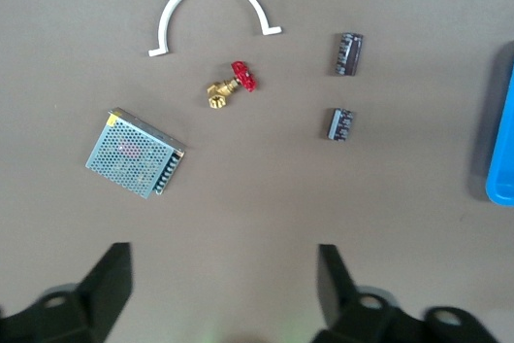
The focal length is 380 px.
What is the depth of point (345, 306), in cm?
11.3
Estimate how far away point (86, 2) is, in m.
0.565
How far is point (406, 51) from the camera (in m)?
0.576
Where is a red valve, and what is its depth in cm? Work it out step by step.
Position in the image: (243, 77)
Edges: (235, 62), (253, 90)
Size in pixels = sqrt((253 - 235)^2 + (90 - 62)^2) = 33 px
Physical size: about 4.8 cm
Distance from the camera = focal length * physical size / size in pixels = 380 * 4.8 / 33 = 55.3 cm
